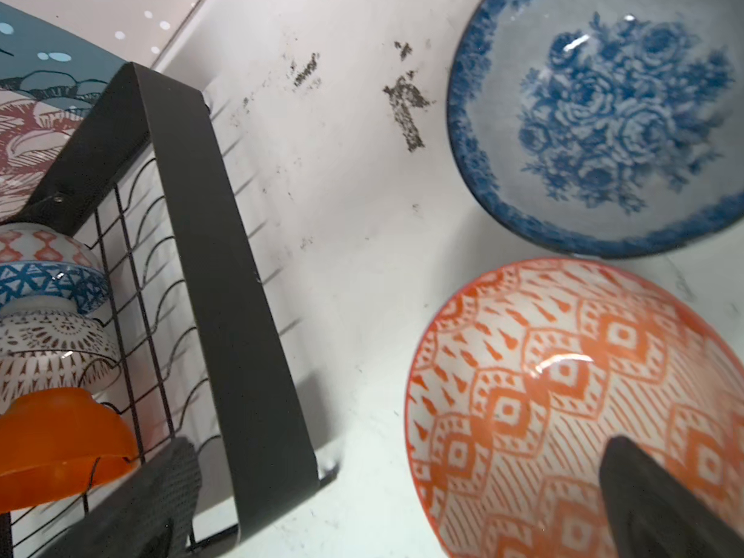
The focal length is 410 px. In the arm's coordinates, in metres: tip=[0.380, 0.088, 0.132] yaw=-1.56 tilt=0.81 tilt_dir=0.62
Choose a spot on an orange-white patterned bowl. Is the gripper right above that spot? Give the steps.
Orange-white patterned bowl: pixel (563, 357)
Spot straight below the gripper: (515, 382)
Offset right in the image ≈ 0.019 m
Offset up in the image ≈ 0.011 m
Image right, in the arm's axes = (cos(yaw), sin(yaw)) = (cos(-1.56), sin(-1.56)) = (0.011, -1.000)
Image up, in the arm's axes = (-sin(yaw), cos(yaw)) = (1.000, 0.011)
Move = offset right × image right + offset up × image up = 0.019 × (0.011, -1.000) + 0.011 × (1.000, 0.011) = (0.011, -0.019) m
Goal = tip + move = (0.380, 0.088) + (0.011, -0.019) = (0.391, 0.069) m
Length of the move = √(0.011² + (-0.019)²) = 0.022 m
Lined up (within 0.02 m)? 0.022 ≥ 0.02, so no
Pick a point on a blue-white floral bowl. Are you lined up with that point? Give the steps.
Blue-white floral bowl: pixel (652, 56)
Spot straight below the gripper: (515, 382)
Offset right in the image ≈ 0.063 m
Offset up in the image ≈ 0.128 m
Image right, in the arm's axes = (cos(yaw), sin(yaw)) = (cos(-1.56), sin(-1.56)) = (0.011, -1.000)
Image up, in the arm's axes = (-sin(yaw), cos(yaw)) = (1.000, 0.011)
Move = offset right × image right + offset up × image up = 0.063 × (0.011, -1.000) + 0.128 × (1.000, 0.011) = (0.129, -0.062) m
Goal = tip + move = (0.380, 0.088) + (0.129, -0.062) = (0.509, 0.026) m
Length of the move = √(0.129² + (-0.062)²) = 0.143 m
Lined up (within 0.02 m)? 0.143 ≥ 0.02, so no
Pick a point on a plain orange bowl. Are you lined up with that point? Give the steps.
Plain orange bowl: pixel (58, 445)
Spot straight below the gripper: (515, 382)
Offset right in the image ≈ -0.281 m
Offset up in the image ≈ -0.053 m
Image right, in the arm's axes = (cos(yaw), sin(yaw)) = (cos(-1.56), sin(-1.56)) = (0.011, -1.000)
Image up, in the arm's axes = (-sin(yaw), cos(yaw)) = (1.000, 0.011)
Move = offset right × image right + offset up × image up = -0.281 × (0.011, -1.000) + (-0.053) × (1.000, 0.011) = (-0.056, 0.280) m
Goal = tip + move = (0.380, 0.088) + (-0.056, 0.280) = (0.324, 0.368) m
Length of the move = √((-0.056)² + 0.280²) = 0.286 m
Lined up (within 0.02 m)? 0.286 ≥ 0.02, so no
